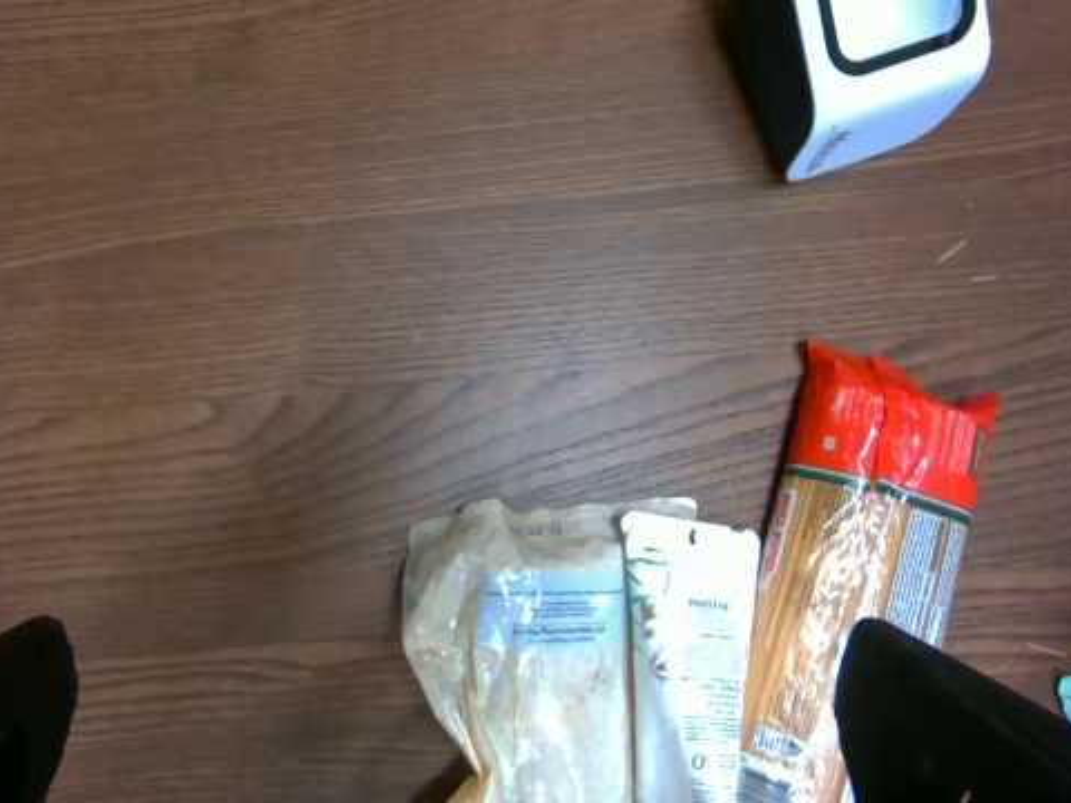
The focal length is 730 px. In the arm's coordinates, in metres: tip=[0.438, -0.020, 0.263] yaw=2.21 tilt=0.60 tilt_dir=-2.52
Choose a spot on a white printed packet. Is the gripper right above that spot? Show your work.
White printed packet: pixel (692, 558)
Spot straight below the gripper: (432, 551)
Gap right in the image ≈ 0.122 m
Gap up in the image ≈ -0.002 m
Image right, in the arm's axes = (cos(yaw), sin(yaw)) = (cos(2.21), sin(2.21)) = (-0.597, 0.803)
Image up, in the arm's axes = (-sin(yaw), cos(yaw)) = (-0.803, -0.597)
Move = gap right × image right + gap up × image up = 0.122 × (-0.597, 0.803) + (-0.002) × (-0.803, -0.597) = (-0.071, 0.099) m
Target = tip + move = (0.438, -0.020) + (-0.071, 0.099) = (0.367, 0.079) m
Distance to move = √((-0.071)² + 0.099²) = 0.122 m
Lined up (within 0.02 m)? 0.122 ≥ 0.02, so no
